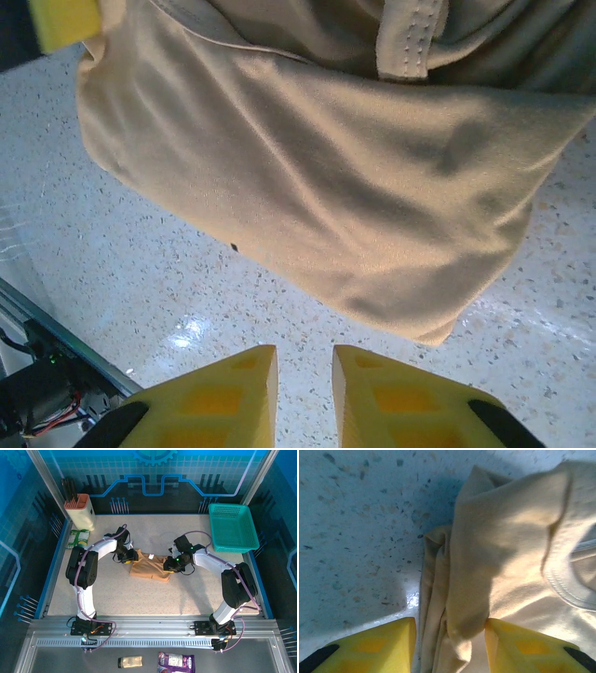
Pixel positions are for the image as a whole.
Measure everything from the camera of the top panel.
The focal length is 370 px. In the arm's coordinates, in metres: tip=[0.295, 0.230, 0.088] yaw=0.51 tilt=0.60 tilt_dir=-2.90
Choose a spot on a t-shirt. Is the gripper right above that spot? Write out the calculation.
T-shirt: pixel (326, 187)
Where the gripper would land: (387, 280)
Offset right in the picture ≈ -0.022 m
Offset up in the picture ≈ 0.035 m
Picture right, in the arm's axes = (cos(yaw), sin(yaw)) = (cos(0.51), sin(0.51)) = (0.873, 0.488)
Picture up, in the arm's axes = (-sin(yaw), cos(yaw)) = (-0.488, 0.873)
Move = offset right · picture right + offset up · picture up = -0.022 · (0.873, 0.488) + 0.035 · (-0.488, 0.873) = (-0.036, 0.020) m
New position = tip + move = (0.295, 0.230) + (-0.036, 0.020) = (0.259, 0.250) m
Distance to move = √((-0.036)² + 0.020²) = 0.041 m
Lined up (within 0.02 m)? 0.041 ≥ 0.02, so no
